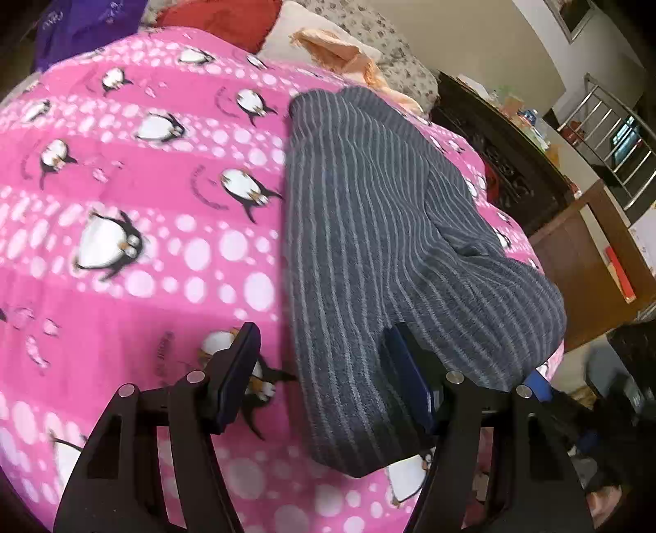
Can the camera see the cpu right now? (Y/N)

N.

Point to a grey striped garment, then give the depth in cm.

(369, 230), 15.3 cm

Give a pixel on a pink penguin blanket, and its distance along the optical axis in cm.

(123, 197), 13.0 cm

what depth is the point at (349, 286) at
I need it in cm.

Roughly 13.2 cm from the viewpoint.

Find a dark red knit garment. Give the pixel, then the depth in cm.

There isn't a dark red knit garment in this view.

